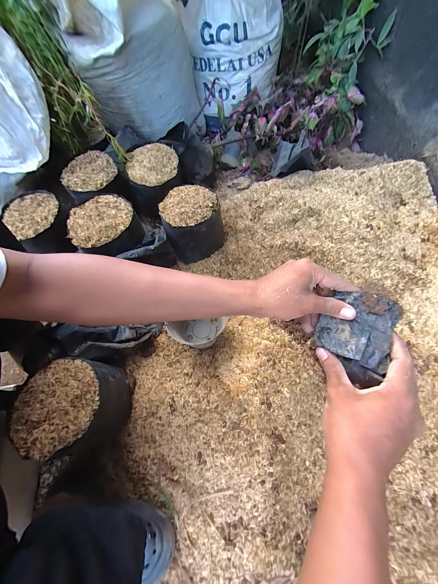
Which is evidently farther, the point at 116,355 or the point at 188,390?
the point at 116,355

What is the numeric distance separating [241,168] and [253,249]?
1.120 ft

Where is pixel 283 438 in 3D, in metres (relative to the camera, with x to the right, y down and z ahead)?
(0.123, 0.277, 0.433)

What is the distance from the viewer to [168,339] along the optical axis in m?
0.56

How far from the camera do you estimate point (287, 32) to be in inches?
46.82

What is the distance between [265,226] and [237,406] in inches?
19.78

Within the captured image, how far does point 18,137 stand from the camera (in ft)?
1.81

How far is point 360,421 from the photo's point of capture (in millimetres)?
217

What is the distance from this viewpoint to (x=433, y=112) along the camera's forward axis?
0.65 m

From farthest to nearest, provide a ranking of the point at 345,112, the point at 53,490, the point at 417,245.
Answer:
the point at 345,112 → the point at 417,245 → the point at 53,490

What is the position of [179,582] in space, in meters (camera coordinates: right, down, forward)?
(-0.072, 0.532, 0.418)

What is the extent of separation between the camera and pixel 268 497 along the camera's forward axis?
38.3 cm

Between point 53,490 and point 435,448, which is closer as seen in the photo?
point 435,448

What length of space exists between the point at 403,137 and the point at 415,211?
0.26 metres

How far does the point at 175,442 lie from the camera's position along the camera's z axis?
0.46 metres

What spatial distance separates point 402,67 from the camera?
768 mm

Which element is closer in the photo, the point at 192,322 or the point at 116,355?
the point at 116,355

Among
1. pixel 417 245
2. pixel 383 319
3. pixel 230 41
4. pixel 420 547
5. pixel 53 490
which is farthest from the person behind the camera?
pixel 230 41

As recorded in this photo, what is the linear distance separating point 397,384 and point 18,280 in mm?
396

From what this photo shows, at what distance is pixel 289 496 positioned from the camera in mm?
424

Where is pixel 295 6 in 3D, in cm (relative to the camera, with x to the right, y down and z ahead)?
(37.8, -141.9, 113.4)

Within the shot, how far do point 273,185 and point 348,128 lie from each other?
542 millimetres

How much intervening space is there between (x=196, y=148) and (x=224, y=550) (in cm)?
92.6
